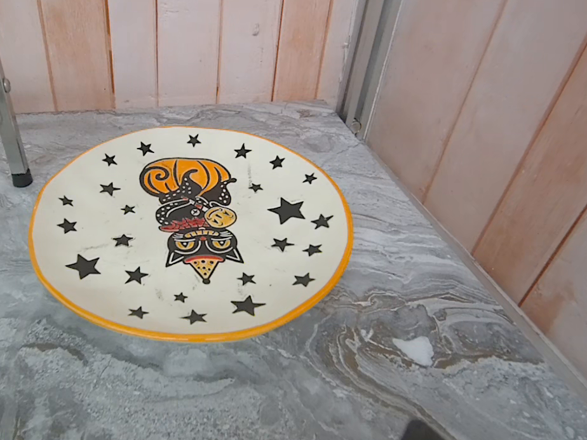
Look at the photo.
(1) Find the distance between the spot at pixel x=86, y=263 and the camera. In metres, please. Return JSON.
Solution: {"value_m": 0.252}
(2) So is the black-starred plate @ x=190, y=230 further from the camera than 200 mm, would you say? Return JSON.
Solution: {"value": true}
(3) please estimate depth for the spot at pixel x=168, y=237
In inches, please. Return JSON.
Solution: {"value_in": 11.5}
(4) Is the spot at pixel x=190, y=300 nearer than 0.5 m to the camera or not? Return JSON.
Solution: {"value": true}
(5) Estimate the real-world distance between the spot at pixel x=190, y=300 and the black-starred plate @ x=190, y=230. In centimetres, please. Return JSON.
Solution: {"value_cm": 6.6}
